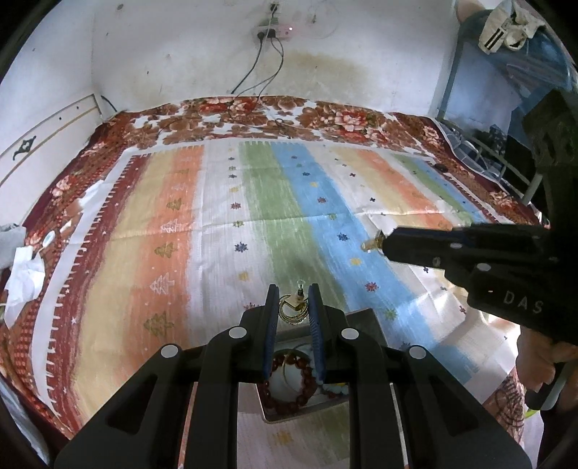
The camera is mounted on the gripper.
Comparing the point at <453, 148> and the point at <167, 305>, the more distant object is the point at <453, 148>.
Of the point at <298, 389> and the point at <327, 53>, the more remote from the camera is the point at <327, 53>.
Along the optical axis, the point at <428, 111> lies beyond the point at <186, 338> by 914mm.
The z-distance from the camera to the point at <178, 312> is 264mm.
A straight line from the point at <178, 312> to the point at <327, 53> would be 1263mm long.
